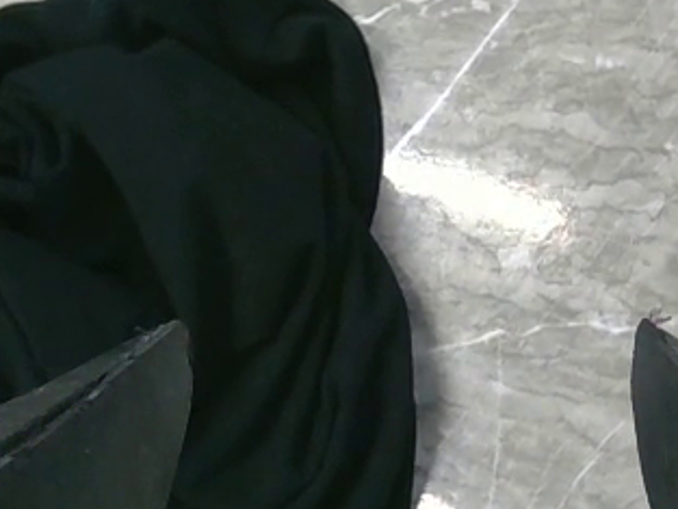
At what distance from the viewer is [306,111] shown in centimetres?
33.2

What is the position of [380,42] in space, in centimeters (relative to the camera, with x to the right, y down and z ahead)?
(1.8, -9.1, 36.4)

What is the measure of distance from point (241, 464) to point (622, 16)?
0.744 feet

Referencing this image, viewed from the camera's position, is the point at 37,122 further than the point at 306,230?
Yes

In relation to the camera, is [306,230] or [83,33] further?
[83,33]

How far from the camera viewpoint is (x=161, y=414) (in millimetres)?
139

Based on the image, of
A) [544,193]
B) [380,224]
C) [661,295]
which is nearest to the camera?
[661,295]

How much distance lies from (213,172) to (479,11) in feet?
0.424

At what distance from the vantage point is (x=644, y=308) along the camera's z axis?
0.995 ft

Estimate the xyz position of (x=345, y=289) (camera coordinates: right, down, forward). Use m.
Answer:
(0.003, 0.013, 0.324)

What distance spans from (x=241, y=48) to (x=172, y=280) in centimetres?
9.1

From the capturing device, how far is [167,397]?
0.141 meters

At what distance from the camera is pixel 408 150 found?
0.352m

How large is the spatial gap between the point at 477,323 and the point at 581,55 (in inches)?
4.45

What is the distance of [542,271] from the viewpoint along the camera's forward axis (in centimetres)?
32.1

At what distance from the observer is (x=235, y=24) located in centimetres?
32.9

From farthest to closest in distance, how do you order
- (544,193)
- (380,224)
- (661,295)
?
(380,224), (544,193), (661,295)

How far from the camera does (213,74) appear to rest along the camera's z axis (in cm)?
31.9

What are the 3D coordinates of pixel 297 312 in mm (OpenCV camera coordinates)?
(-15, 21, 318)

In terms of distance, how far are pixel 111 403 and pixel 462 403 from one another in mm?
228

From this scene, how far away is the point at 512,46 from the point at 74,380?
10.30 inches

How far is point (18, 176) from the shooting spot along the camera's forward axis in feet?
1.074

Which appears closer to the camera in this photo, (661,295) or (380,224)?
(661,295)
